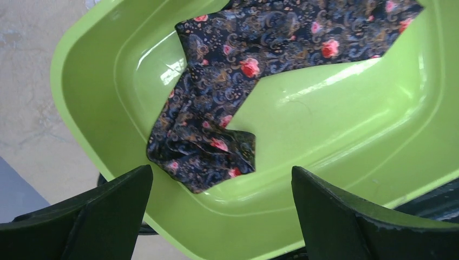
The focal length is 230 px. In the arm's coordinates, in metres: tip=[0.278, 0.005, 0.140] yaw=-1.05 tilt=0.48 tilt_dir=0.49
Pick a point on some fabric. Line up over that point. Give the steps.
Fabric: pixel (263, 38)
Where the gripper would land: (223, 116)
Gap right in the image ≈ 0.036 m
Gap up in the image ≈ 0.079 m
Image right, in the arm's axes = (cos(yaw), sin(yaw)) = (cos(-1.05), sin(-1.05)) = (0.498, -0.867)
Image up, in the arm's axes = (-sin(yaw), cos(yaw)) = (0.867, 0.498)
Move = gap right × image right + gap up × image up = 0.036 × (0.498, -0.867) + 0.079 × (0.867, 0.498) = (0.086, 0.008) m
New position = tip + move = (0.278, 0.005) + (0.086, 0.008) = (0.364, 0.013) m
Length of the move = √(0.086² + 0.008²) = 0.086 m
Lined up before moving (within 0.02 m)? 0.086 ≥ 0.02, so no
